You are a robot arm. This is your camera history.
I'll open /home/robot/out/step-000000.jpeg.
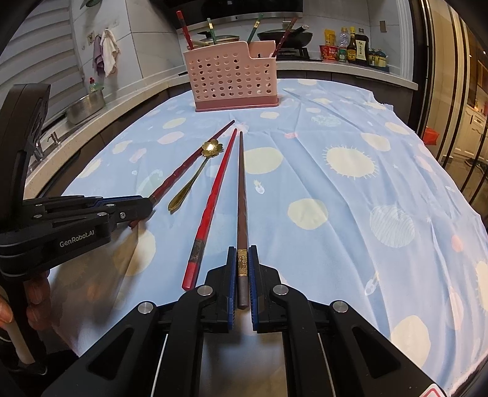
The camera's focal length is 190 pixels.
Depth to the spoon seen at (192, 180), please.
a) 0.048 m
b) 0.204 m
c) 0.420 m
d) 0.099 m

b)

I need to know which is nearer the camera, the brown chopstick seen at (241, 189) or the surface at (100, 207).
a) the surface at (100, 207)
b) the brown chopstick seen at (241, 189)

a)

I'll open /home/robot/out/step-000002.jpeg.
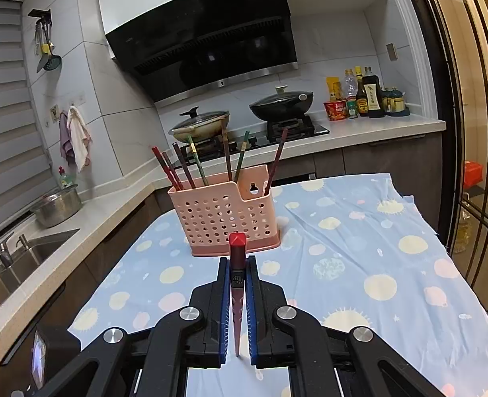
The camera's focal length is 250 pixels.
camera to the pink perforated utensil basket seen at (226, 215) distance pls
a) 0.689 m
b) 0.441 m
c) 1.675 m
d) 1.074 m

b)

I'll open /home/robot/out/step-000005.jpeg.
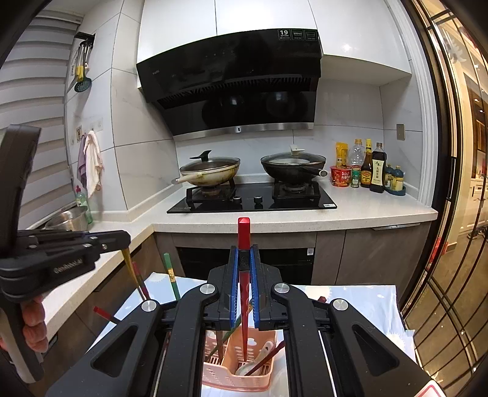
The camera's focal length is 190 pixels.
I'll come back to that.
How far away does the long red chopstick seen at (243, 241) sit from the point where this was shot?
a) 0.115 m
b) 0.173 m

a)

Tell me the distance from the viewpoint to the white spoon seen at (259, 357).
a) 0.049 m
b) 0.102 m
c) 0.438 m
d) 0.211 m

d)

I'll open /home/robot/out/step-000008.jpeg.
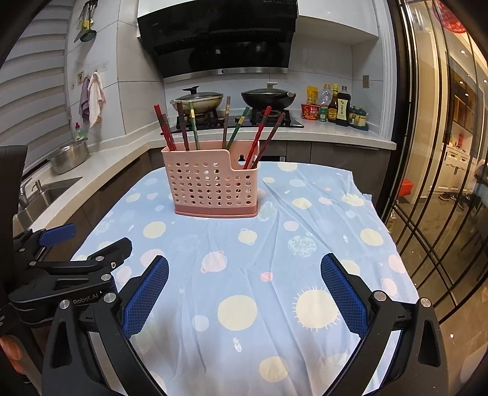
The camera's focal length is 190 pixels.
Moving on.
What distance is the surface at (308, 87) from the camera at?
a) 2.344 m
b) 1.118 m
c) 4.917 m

b)

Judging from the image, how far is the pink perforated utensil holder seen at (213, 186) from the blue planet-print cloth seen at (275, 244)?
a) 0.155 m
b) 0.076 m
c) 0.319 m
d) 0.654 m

a)

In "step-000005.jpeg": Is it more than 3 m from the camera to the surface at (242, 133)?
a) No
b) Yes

a)

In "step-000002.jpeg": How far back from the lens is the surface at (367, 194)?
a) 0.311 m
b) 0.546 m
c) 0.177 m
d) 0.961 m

b)

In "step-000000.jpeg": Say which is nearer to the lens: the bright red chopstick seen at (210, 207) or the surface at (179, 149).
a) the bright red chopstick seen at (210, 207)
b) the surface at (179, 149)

a)

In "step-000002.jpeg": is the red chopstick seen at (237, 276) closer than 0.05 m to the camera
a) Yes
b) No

b)

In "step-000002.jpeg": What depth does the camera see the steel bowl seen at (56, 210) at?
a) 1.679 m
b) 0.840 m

b)

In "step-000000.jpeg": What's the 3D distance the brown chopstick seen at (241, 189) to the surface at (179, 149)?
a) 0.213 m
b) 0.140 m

b)

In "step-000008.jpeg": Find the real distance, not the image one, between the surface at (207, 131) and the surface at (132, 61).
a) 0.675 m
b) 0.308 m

a)

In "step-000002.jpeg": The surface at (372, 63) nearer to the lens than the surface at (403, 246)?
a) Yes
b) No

b)

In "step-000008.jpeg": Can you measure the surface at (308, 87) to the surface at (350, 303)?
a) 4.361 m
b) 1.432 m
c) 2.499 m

b)

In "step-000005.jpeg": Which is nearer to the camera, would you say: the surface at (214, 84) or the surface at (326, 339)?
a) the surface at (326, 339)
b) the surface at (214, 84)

a)

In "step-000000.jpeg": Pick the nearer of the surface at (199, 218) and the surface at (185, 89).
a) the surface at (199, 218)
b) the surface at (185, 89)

a)

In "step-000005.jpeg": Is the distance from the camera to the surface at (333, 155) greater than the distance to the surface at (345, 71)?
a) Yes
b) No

a)

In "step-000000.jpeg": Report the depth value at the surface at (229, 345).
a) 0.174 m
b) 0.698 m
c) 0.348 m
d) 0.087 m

d)

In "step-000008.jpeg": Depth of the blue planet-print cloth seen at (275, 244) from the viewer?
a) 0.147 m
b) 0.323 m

b)

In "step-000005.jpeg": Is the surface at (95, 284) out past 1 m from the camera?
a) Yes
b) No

b)

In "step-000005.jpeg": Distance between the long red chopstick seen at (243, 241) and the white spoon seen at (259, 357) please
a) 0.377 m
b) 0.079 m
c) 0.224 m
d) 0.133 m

c)

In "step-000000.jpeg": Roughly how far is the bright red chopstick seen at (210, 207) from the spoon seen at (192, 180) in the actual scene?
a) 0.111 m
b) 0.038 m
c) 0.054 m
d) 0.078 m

c)

